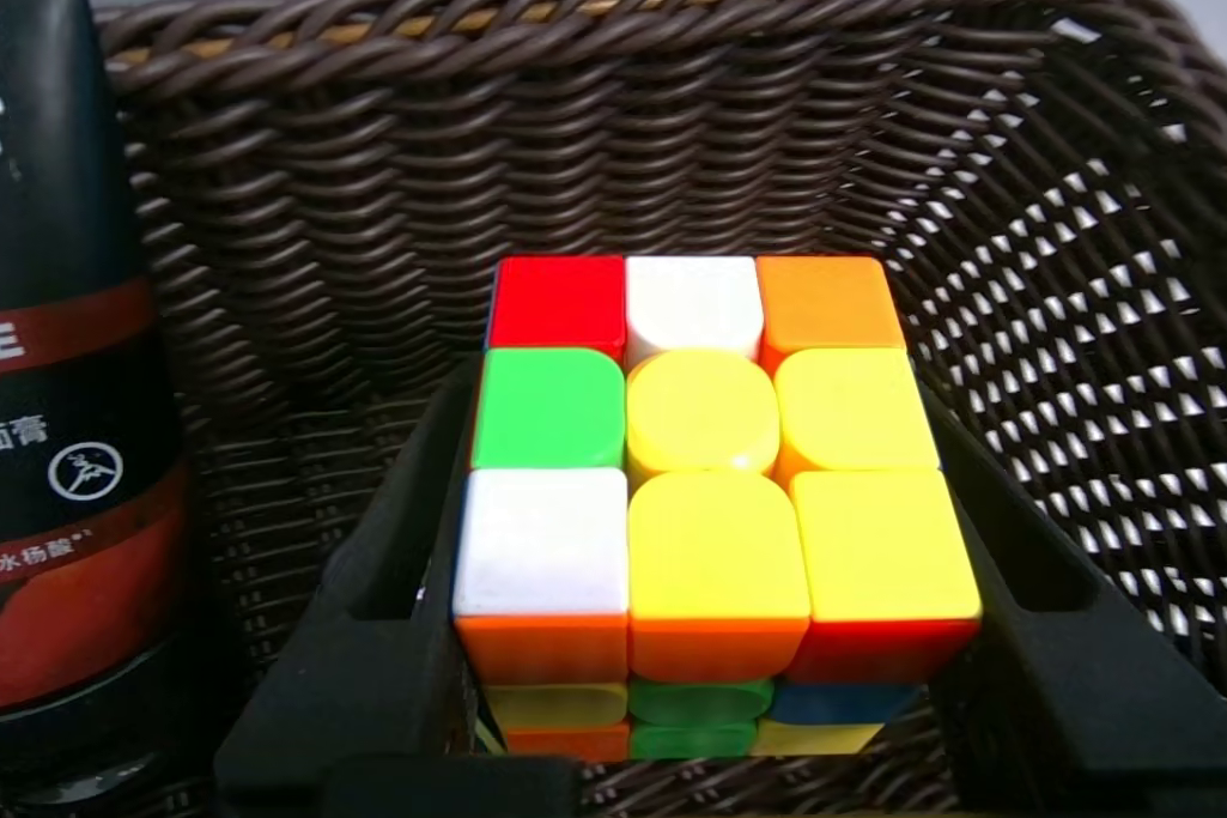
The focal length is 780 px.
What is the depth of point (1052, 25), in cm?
15.8
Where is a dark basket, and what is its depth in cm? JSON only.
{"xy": [986, 125], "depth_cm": 17.7}
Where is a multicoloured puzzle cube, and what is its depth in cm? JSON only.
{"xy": [715, 595], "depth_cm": 8.5}
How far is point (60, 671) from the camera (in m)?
0.120
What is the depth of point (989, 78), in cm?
16.8
